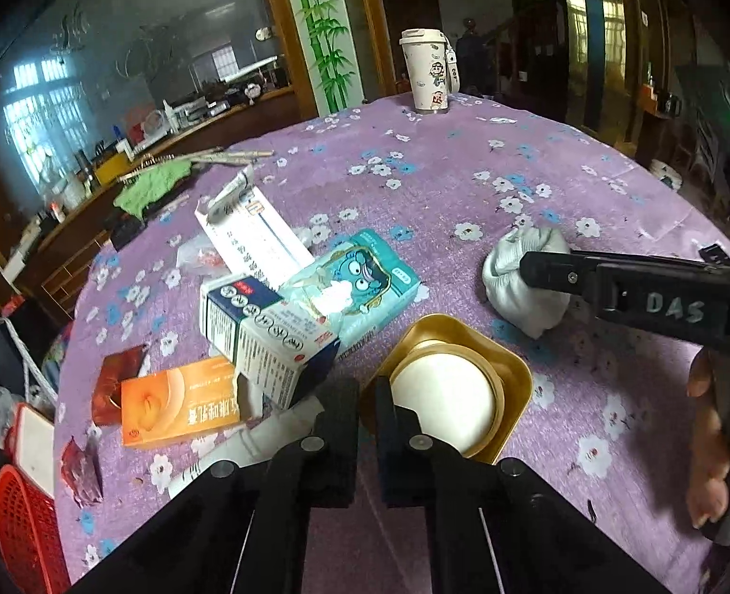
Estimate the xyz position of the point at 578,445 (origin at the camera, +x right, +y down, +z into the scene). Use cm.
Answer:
(11.3, 7.7, 11.0)

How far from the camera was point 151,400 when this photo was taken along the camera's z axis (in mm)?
141

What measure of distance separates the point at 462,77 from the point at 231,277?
3402 mm

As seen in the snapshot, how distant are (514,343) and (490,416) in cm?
7.0

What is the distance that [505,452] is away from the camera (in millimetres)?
119

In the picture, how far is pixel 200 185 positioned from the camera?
435 mm

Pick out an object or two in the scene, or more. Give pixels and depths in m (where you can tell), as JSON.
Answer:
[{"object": "purple floral counter", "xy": [535, 173], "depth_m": 0.284}, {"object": "teal tissue pack", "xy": [369, 278], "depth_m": 0.179}, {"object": "blue-and-white medicine box", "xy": [268, 345], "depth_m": 0.128}, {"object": "red basket", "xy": [21, 526]}, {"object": "orange box", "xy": [178, 402], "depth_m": 0.140}, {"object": "gold tray", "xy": [516, 379], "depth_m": 0.112}]

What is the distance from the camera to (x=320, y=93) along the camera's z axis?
30.97 inches

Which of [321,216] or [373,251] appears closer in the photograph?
[373,251]

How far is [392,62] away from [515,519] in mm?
983

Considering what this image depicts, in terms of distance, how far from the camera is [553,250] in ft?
0.439

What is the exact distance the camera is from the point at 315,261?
0.178 meters

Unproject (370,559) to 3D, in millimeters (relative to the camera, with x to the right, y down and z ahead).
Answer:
(2, 121, 95)

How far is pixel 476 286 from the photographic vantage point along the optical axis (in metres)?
0.191

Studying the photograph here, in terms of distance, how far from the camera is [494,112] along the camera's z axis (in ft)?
1.524

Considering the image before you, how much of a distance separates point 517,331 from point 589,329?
0.056 metres

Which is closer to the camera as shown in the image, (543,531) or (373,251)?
(543,531)

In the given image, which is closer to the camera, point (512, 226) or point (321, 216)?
point (512, 226)
